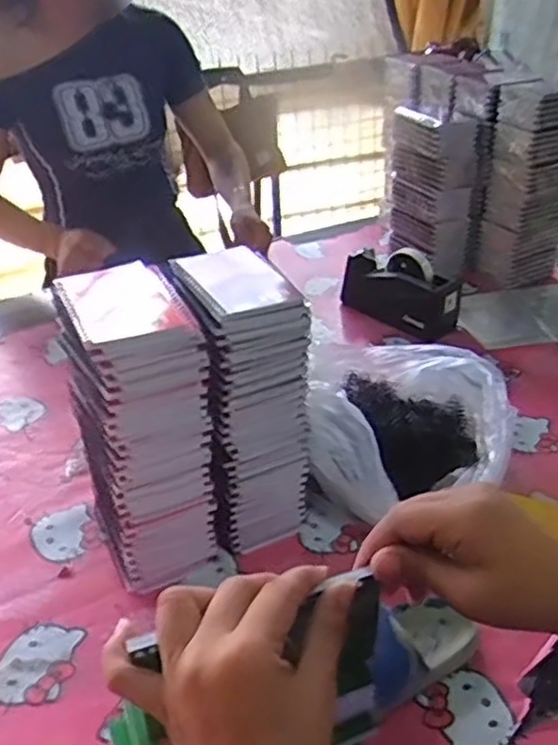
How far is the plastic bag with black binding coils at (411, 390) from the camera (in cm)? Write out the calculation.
Edge pixels: (309, 420), (513, 420)
Physical size ≈ 25.0 cm
Size in the image = 513 − 309 = 204 px
Focal length ≈ 710 px
Distance from the camera = focal length × physical size / size in the image = 710 × 25.0 / 204 = 87.0 cm
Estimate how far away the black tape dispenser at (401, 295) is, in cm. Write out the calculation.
Edge pixels: (346, 262), (459, 313)
Physical size ≈ 20.6 cm
Size in the image = √((459 − 346)² + (313 − 262)²) = 124 px
Distance from the camera = focal length × physical size / size in the image = 710 × 20.6 / 124 = 118.0 cm
